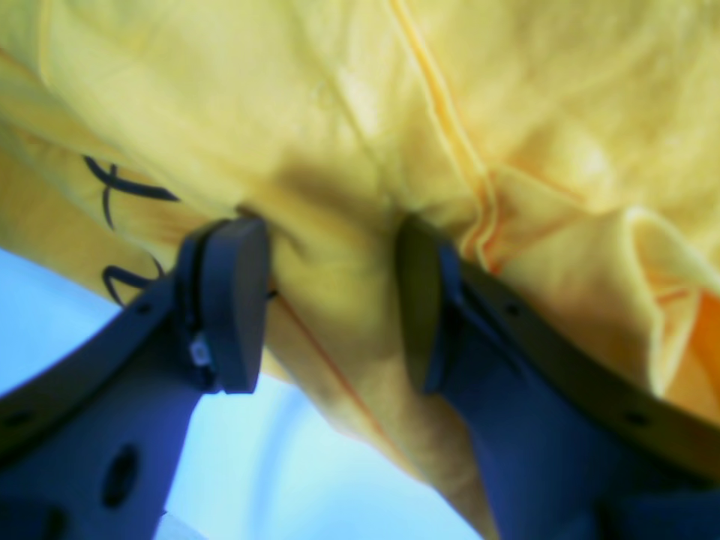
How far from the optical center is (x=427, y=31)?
105 mm

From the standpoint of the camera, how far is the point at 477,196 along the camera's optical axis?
109mm

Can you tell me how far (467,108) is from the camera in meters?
0.11

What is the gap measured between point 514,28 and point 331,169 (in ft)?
0.19

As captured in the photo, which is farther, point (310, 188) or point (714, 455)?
point (310, 188)

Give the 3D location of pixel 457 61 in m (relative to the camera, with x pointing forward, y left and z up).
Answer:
(0.107, -0.025, 0.053)

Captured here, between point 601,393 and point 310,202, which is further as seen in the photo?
point 310,202

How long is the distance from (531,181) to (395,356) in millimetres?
58

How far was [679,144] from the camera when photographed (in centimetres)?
10.5

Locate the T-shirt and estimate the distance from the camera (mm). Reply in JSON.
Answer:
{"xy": [524, 112], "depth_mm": 108}

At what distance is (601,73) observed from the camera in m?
0.10

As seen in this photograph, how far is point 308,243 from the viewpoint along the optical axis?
0.380 feet

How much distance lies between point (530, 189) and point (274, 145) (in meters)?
0.07

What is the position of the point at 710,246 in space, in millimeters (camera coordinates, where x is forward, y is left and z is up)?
(106, -86, 6)

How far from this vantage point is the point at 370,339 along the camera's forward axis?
11.7 cm

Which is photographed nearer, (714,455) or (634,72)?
(714,455)

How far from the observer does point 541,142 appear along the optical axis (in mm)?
108

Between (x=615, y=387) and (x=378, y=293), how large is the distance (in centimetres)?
6.4
